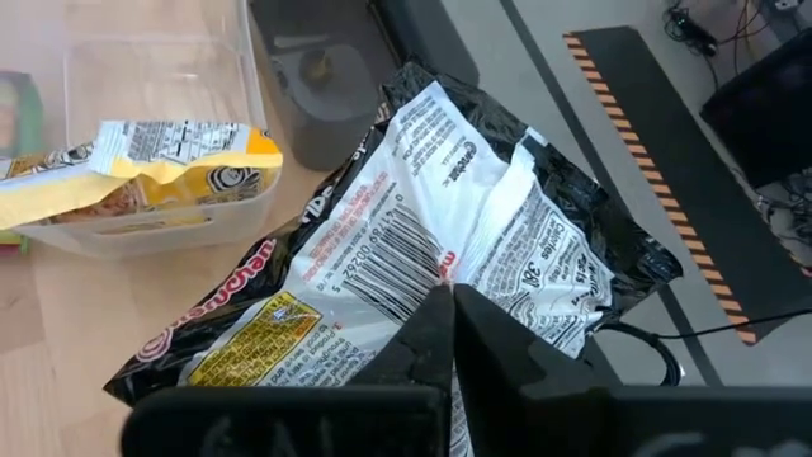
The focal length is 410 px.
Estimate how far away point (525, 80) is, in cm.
164.1
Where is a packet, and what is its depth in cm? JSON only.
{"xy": [458, 203], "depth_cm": 12.4}
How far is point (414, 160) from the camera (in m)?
0.12
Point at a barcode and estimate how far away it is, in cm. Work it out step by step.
Position in the image: (393, 281)
Endpoints: (373, 306), (425, 229)
Size in pixels = √((425 - 373)² + (306 - 229)²) = 93 px
True size ≈ 2.6 cm
Distance = focal length · true size / size in pixels = 410 · 2.6 / 93 = 11.5 cm
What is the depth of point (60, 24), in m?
0.30
